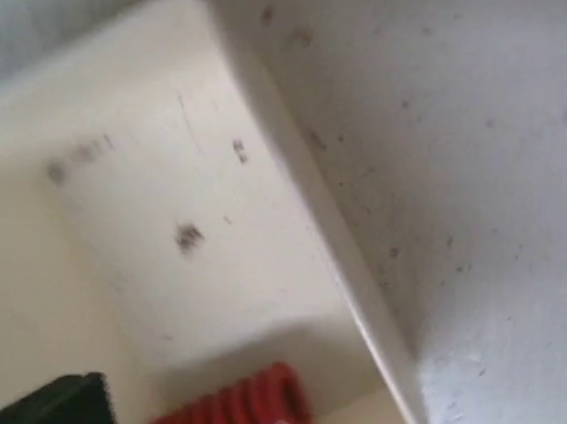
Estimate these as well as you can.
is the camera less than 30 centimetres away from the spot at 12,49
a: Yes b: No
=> a
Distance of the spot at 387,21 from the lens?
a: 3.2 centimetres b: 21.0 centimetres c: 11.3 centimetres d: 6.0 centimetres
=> b
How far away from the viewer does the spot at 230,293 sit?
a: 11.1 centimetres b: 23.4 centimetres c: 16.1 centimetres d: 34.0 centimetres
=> b
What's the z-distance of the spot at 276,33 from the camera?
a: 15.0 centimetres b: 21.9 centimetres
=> b
